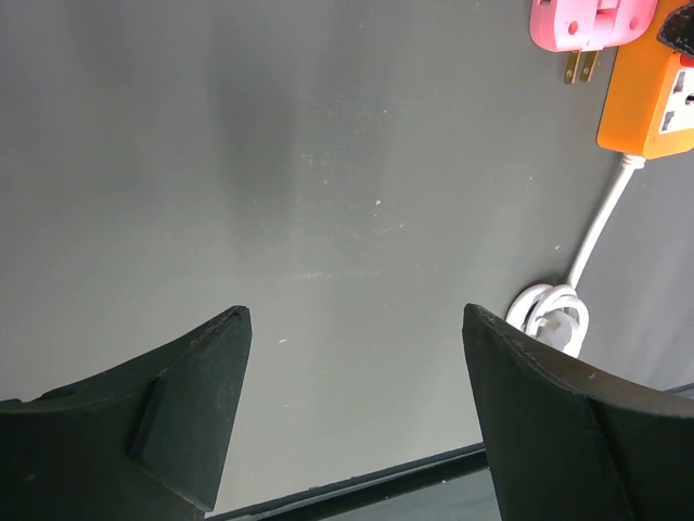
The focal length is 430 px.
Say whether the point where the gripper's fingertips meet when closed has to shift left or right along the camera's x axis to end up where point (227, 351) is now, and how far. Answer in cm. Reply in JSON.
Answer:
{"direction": "left", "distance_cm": 3.7}

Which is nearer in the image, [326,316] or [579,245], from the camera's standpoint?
[326,316]

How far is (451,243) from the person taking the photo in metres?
0.25

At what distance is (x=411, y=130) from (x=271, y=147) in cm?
6.9

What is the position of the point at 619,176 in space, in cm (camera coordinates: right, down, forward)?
(17.7, -5.6, 27.8)

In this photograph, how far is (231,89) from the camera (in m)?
0.17

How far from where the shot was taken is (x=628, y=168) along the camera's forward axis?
0.27m

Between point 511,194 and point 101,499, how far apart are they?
24.1 centimetres

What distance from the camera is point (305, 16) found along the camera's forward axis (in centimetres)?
16.5

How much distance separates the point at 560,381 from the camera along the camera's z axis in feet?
0.27

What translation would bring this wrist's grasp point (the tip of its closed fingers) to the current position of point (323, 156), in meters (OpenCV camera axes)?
(-0.014, -0.067, 0.047)

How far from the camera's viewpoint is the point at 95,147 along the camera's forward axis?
159 millimetres

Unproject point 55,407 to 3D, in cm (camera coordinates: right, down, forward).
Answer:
(-4.4, 2.2, 6.2)

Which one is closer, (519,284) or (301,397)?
(301,397)

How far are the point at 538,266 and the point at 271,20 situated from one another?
0.23 metres

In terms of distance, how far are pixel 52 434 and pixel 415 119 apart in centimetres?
18.9

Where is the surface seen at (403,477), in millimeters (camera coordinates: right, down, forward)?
(44, 185, 361)

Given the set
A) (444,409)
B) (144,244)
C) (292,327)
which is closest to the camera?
(144,244)

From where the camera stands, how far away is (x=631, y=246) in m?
0.32

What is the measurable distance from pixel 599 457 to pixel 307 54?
16.7 cm

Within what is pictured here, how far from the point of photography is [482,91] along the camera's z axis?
0.21 m

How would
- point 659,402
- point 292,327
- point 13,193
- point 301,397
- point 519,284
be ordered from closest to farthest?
point 659,402
point 13,193
point 292,327
point 301,397
point 519,284

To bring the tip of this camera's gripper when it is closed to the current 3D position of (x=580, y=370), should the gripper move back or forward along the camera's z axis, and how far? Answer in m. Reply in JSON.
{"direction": "back", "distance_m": 0.061}

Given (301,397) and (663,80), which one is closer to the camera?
(663,80)

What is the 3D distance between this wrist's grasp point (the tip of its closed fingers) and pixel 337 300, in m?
0.09

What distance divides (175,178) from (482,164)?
157mm

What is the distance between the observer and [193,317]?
0.684ft
